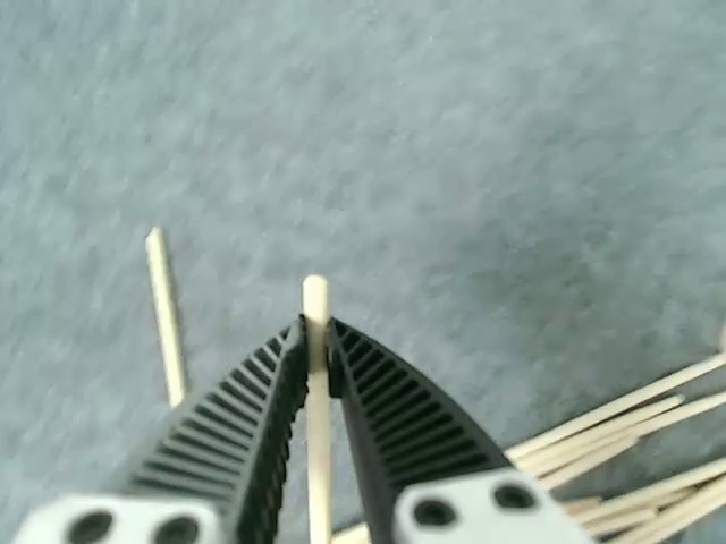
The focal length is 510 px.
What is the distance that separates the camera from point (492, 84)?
29.8cm

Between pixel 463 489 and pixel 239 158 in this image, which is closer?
pixel 463 489

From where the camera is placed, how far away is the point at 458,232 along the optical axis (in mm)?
274

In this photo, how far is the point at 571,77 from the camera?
305 millimetres

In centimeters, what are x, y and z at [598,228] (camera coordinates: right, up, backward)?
(12.4, 2.6, -26.9)

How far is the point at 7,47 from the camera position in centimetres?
31.9

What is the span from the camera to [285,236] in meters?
0.284

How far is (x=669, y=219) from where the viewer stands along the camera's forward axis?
26.9 centimetres

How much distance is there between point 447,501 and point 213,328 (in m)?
0.226

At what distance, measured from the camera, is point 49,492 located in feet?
0.893

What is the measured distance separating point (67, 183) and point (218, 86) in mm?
105

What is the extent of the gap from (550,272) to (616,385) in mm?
64

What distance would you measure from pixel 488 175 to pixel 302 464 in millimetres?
184

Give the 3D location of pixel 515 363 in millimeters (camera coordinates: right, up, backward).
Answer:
(78, -43, -259)

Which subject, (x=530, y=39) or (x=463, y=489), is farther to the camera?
(x=530, y=39)

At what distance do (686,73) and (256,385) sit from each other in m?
0.323

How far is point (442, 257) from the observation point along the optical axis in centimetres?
27.2

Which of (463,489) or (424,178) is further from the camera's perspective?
(424,178)

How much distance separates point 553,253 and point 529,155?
0.188 ft

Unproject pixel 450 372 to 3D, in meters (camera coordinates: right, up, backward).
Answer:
(0.045, -0.048, -0.262)

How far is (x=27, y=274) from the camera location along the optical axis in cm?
29.6
